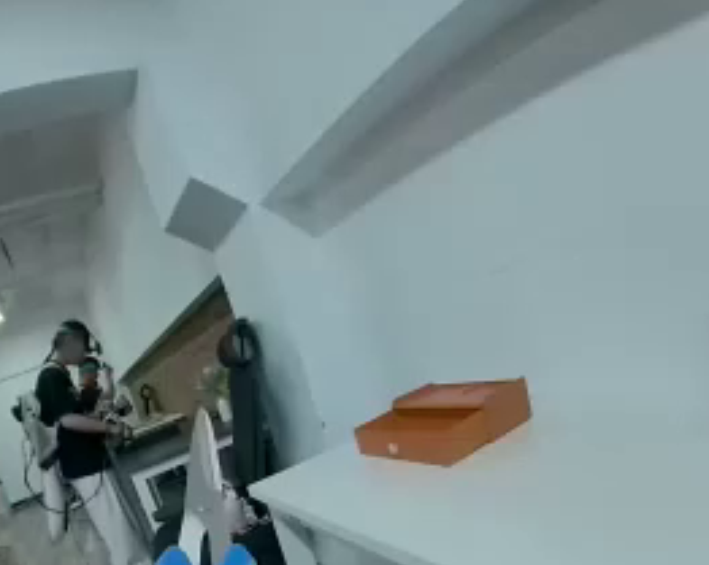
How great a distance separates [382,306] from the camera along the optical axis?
1.376m

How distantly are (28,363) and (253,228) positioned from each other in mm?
4741

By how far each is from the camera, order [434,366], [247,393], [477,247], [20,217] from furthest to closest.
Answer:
[20,217]
[247,393]
[434,366]
[477,247]

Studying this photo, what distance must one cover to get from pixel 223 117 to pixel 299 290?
683 mm

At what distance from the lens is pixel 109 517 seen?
5.894 feet

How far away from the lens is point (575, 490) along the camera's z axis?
0.512m

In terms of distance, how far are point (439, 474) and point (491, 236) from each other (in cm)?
59.9

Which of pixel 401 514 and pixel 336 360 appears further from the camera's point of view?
pixel 336 360

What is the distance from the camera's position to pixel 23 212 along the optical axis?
3.153 m

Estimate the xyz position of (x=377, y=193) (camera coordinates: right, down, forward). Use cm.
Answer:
(7.0, -25.9, 131.1)

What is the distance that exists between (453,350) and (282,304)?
22.69 inches

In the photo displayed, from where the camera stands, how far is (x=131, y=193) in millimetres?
2784

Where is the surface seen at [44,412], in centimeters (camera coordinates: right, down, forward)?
(-170.7, 62.5, 177.3)

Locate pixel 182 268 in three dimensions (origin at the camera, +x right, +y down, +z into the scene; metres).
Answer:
(-0.968, -0.122, 2.318)

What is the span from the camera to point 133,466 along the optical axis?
159.1 centimetres

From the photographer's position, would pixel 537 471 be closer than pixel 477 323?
Yes

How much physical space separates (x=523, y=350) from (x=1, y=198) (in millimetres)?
4330

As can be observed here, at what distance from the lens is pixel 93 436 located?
187.6cm

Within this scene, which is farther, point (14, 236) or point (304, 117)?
point (14, 236)

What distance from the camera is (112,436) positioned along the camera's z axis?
6.292 ft

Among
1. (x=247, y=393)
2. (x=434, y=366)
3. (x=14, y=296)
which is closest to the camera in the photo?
(x=434, y=366)

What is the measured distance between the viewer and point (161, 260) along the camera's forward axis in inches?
103.17

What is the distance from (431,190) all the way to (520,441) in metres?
0.673
